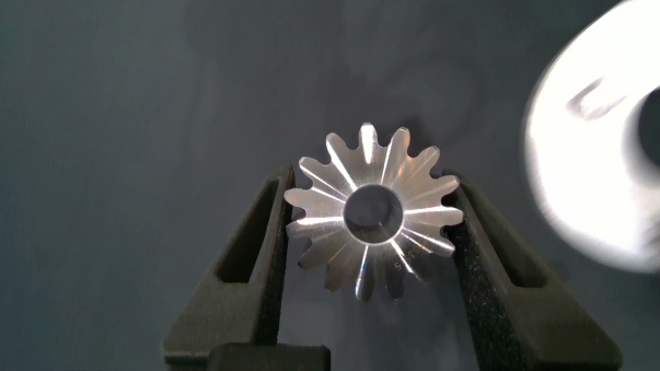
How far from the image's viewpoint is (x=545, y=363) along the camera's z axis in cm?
6.3

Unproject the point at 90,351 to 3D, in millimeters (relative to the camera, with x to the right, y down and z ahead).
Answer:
(-152, 106, 225)

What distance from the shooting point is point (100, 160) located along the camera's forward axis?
0.210m

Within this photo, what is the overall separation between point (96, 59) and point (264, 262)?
19.1 cm

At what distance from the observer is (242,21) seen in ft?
0.634

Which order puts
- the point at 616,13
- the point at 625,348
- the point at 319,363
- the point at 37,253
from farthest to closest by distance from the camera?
the point at 37,253 → the point at 625,348 → the point at 616,13 → the point at 319,363

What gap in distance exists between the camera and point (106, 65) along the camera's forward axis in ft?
0.664

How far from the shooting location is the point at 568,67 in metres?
0.177

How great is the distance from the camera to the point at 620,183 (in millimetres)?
181

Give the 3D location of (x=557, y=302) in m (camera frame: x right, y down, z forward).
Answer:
(0.047, 0.024, 0.072)

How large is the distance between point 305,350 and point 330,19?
0.173m

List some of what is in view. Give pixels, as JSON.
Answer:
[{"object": "larger gear", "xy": [372, 220]}]

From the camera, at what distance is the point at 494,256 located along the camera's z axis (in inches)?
3.29

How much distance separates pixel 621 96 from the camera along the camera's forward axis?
0.176 metres

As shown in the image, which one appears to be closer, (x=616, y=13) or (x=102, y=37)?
(x=616, y=13)

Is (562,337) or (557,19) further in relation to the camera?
(557,19)

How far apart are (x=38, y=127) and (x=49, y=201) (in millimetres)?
44

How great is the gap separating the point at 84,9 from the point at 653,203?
323mm
